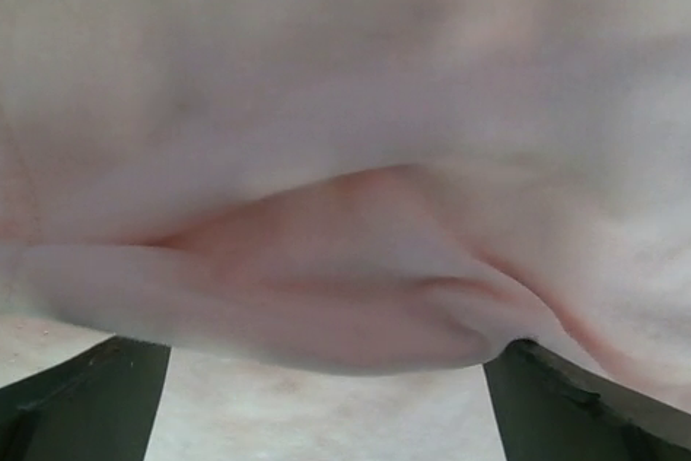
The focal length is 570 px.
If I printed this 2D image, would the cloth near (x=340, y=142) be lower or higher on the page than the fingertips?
higher
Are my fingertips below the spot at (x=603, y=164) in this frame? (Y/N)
Y
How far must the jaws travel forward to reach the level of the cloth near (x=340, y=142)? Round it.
about 2 centimetres
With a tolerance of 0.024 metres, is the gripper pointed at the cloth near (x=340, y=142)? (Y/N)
N
